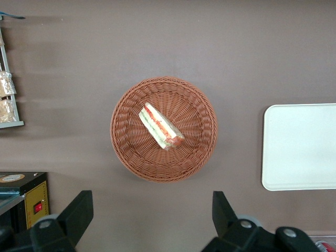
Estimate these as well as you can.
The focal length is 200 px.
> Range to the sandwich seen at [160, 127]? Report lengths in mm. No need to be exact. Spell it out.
five hundred eleven millimetres
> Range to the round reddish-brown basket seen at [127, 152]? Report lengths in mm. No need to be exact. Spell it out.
five hundred eighty-eight millimetres
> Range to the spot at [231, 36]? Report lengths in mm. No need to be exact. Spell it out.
five hundred eighty-one millimetres
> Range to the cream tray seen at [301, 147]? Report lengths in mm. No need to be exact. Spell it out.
six hundred nineteen millimetres
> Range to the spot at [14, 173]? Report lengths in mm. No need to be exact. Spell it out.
six hundred sixteen millimetres
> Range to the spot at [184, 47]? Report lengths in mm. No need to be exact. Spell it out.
five hundred eighty-four millimetres
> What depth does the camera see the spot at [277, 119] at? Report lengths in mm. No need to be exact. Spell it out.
six hundred eight millimetres
